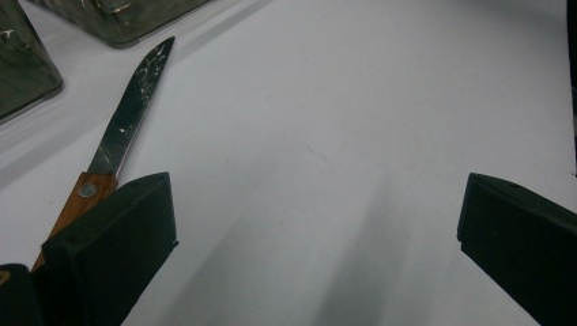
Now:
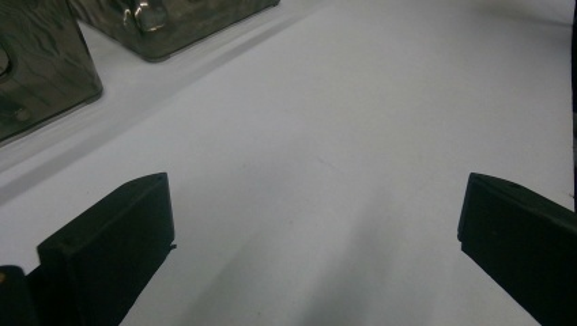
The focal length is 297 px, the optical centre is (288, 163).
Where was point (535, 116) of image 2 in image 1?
[534, 90]
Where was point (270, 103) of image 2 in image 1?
[253, 90]
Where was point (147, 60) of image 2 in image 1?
[113, 46]
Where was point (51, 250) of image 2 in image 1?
on the gripper
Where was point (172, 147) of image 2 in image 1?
[145, 144]
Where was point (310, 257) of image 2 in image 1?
[305, 259]
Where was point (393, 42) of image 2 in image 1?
[384, 16]
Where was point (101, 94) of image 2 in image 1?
[61, 87]
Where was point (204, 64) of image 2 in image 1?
[178, 48]
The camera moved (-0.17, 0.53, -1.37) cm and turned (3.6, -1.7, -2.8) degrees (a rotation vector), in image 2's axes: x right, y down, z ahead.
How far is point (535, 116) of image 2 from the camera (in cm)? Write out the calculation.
Match in image 1: (534, 90)
Lens distortion: small
Corrected for the turn = (534, 90) rotated by (-3.6, 1.7, 2.8) degrees = (549, 120)
Parallax in x = 549 − 535 = 14 px
Pixels from centre = 549 − 288 = 261 px
Depth = (focal length × move right − pixels from centre × move ahead) / parallax = (297 × (-0.17) − 261 × (-1.37)) / 14 = (-50.49 − (-357.57)) / 14 = 307.08 / 14 = 21.9 cm
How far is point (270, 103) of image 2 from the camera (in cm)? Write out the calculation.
Match in image 1: (253, 90)
Lens distortion: small
Corrected for the turn = (253, 90) rotated by (-3.6, 1.7, 2.8) degrees = (265, 108)
Parallax in x = 265 − 270 = -5 px, too small to triangulate
Depth by eye ≈ 19.0 cm
